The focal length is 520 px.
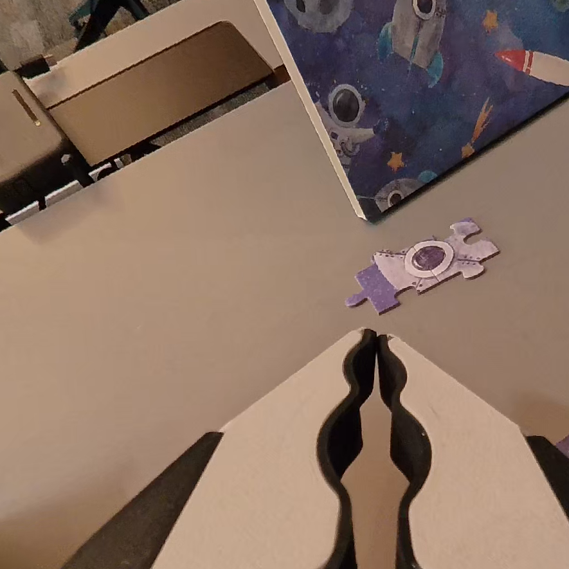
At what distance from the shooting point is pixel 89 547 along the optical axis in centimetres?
7.5

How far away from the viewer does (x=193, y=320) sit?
267 millimetres

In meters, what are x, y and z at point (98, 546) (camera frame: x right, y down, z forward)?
(-0.026, 0.038, 0.074)

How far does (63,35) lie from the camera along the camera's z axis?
2513mm

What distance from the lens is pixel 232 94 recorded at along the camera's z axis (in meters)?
0.39

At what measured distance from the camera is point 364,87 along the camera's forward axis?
0.25 metres

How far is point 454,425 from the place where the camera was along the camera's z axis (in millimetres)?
91

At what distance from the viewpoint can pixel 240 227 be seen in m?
0.30

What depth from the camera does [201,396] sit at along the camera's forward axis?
23.6cm

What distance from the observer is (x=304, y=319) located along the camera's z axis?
24.3 centimetres
